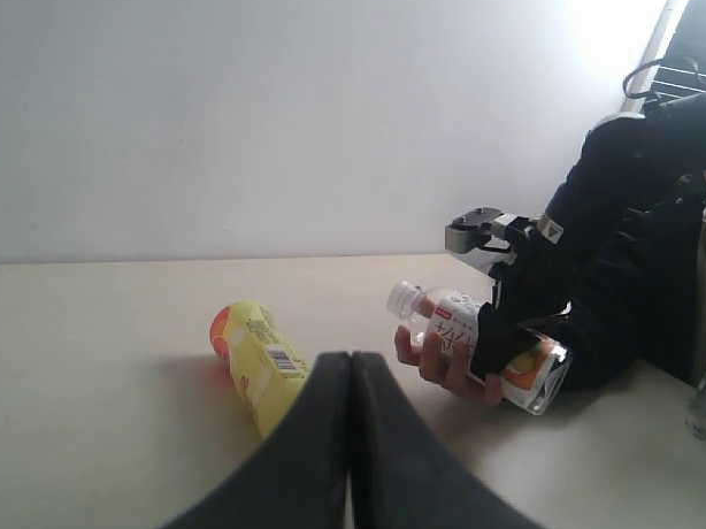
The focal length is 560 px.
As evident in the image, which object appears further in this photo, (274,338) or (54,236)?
(54,236)

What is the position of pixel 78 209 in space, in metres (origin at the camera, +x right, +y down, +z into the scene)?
(-0.321, -0.064, 0.664)

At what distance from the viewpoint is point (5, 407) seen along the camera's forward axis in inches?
17.02

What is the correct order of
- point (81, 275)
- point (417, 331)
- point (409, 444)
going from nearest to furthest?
point (409, 444), point (417, 331), point (81, 275)

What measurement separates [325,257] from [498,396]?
47.8 cm

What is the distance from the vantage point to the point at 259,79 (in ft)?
2.397

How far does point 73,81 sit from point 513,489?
595 mm

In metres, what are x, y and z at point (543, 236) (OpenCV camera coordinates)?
(0.153, -0.023, 0.457)

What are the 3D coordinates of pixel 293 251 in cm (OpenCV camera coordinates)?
(-9.4, -2.1, 89.9)

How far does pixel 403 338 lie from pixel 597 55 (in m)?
0.900

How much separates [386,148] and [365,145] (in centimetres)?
4.9

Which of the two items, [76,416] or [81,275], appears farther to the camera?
[81,275]

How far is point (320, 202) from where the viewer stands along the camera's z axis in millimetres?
888

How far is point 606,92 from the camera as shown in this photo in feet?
4.067

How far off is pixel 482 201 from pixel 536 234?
702 mm

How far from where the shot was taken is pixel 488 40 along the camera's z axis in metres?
0.945

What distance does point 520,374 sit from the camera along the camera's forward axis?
0.496 metres

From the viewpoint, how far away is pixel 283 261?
0.873 metres

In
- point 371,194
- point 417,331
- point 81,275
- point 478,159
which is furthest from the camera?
point 478,159

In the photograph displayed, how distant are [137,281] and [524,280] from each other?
451mm

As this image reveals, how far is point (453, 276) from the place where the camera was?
3.390 feet

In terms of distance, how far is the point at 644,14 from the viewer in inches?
46.94

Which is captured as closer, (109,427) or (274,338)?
(109,427)
